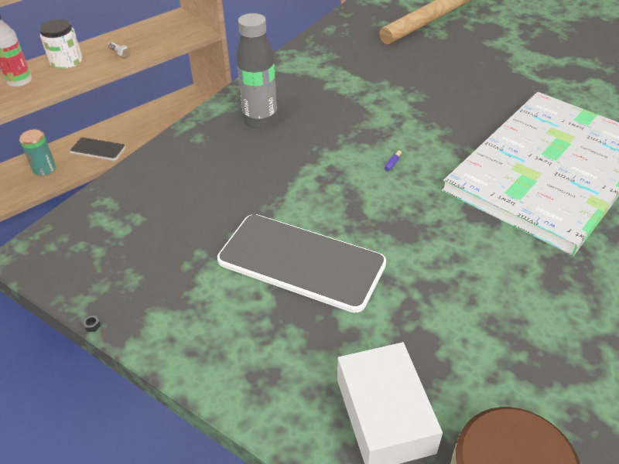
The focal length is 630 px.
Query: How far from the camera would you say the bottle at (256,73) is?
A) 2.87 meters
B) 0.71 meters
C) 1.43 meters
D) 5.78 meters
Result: B) 0.71 meters
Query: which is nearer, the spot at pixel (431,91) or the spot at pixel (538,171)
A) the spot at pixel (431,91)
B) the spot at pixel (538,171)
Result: B) the spot at pixel (538,171)
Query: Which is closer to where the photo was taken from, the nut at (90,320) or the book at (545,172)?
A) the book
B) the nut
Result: B) the nut
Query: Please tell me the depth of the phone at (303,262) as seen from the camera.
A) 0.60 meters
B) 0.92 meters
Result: A) 0.60 meters
